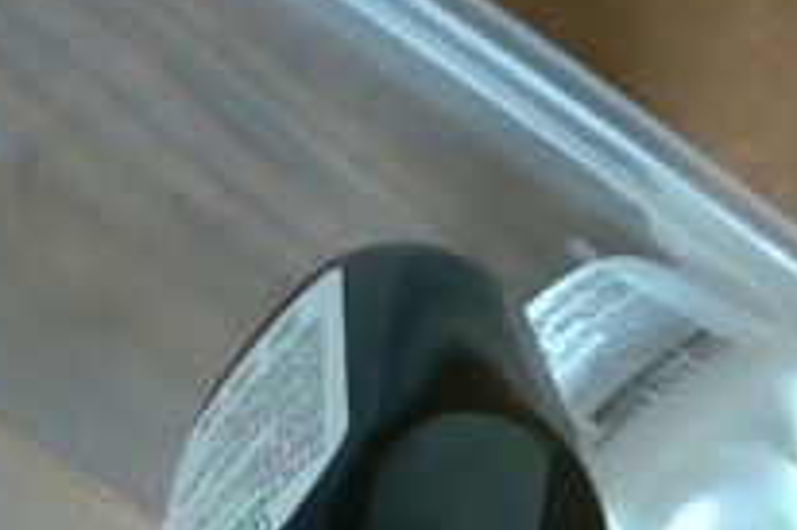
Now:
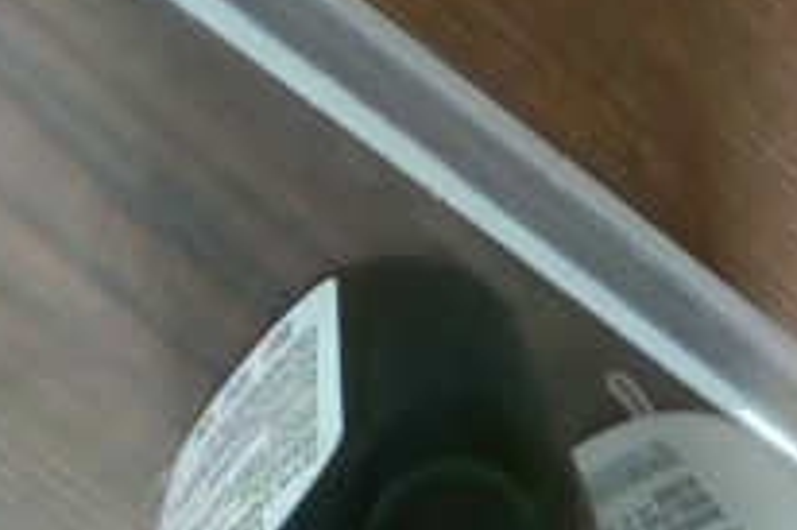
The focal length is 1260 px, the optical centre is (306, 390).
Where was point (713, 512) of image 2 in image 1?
[628, 288]
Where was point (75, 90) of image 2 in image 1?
[221, 78]
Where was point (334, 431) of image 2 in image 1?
moved
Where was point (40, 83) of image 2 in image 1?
[199, 74]
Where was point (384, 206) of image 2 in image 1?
[415, 140]
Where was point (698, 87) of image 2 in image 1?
[604, 54]
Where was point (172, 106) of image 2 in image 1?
[280, 84]
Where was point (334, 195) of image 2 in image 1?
[383, 135]
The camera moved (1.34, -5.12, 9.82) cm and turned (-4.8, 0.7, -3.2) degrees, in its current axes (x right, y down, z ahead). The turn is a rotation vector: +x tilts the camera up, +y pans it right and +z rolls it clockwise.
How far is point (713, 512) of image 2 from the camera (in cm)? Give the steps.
In image 1: (628, 288)
Lens distortion: small
Without the rotation = (628, 288) rotated by (4.8, -0.7, 3.2) degrees = (623, 199)
Parallax in y = 199 − 512 = -313 px
Pixels from centre = 199 − 390 = -191 px
Depth = (focal length × move down − pixels from centre × move ahead) ÷ parallax = (1260 × (-5.12) − (-191) × 9.82) ÷ (-313) = (-6451.2 − (-1875.62)) ÷ (-313) = -4575.58 ÷ (-313) = 14.6 cm
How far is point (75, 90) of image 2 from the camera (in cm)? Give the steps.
In image 1: (221, 78)
Lens distortion: small
Without the rotation = (221, 78) rotated by (4.8, -0.7, 3.2) degrees = (224, -42)
Parallax in x = 224 − 75 = 149 px
Pixels from centre = 224 − 306 = -82 px
Depth = (focal length × move right − pixels from centre × move ahead) ÷ parallax = (1260 × 1.34 − (-82) × 9.82) ÷ 149 = (1688.4 − (-805.24)) ÷ 149 = 2493.64 ÷ 149 = 16.7 cm
